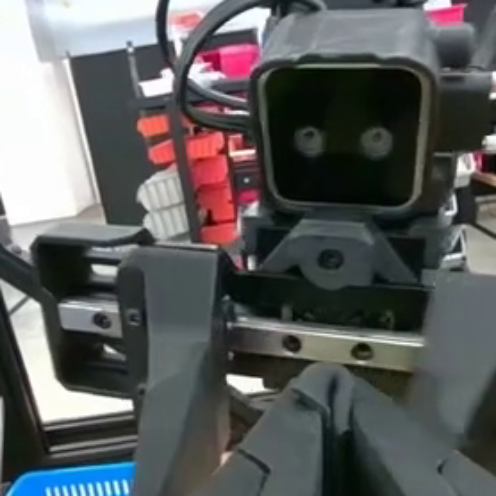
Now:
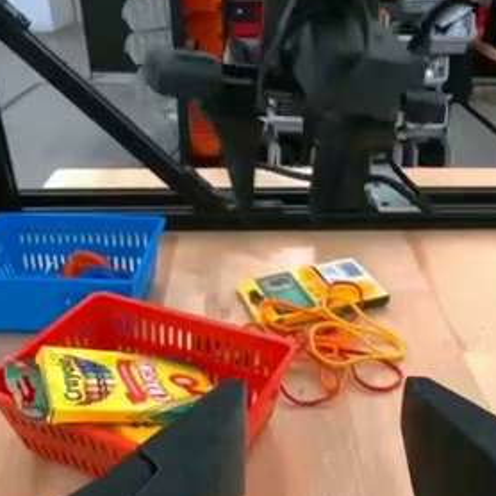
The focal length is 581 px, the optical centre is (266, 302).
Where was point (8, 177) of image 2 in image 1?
[30, 415]
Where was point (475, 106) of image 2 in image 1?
[484, 224]
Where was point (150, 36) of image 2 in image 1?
[165, 213]
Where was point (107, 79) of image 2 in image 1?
hidden
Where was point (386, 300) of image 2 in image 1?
out of view
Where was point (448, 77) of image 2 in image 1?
[458, 209]
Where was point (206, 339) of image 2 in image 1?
out of view
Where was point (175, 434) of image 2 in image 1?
on the gripper
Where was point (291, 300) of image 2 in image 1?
out of view
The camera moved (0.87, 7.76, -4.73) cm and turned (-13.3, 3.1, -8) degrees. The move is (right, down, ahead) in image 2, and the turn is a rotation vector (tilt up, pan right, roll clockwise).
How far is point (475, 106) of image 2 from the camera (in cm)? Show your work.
In image 1: (484, 224)
Lens distortion: small
Without the rotation = (484, 224) rotated by (13.3, -3.1, 8) degrees = (478, 114)
Shift in y = 114 - 106 = 8 px, too small to triangulate
Depth: about 368.2 cm
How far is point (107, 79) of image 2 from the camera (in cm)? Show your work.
In image 1: hidden, so can't triangulate
Depth: about 388.9 cm
